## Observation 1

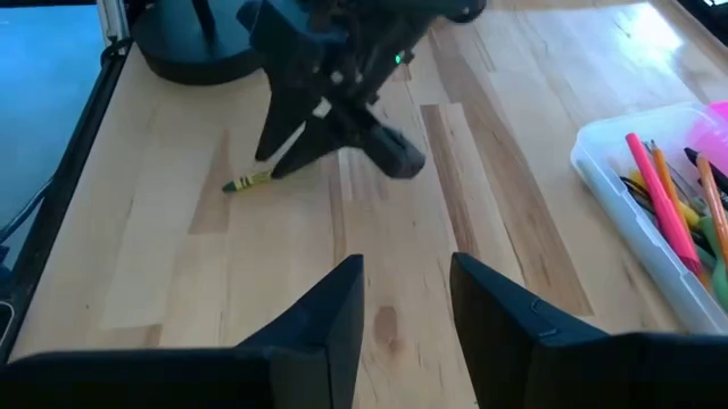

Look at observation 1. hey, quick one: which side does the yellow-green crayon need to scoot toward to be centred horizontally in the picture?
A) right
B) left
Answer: A
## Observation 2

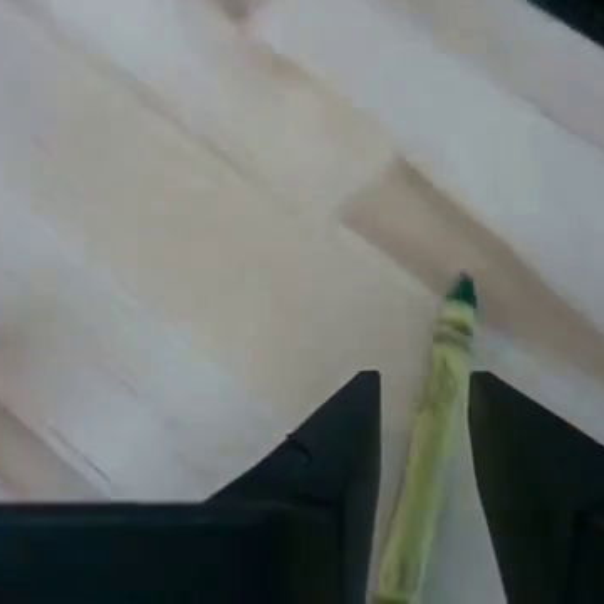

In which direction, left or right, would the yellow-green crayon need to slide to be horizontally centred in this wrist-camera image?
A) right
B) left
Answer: B
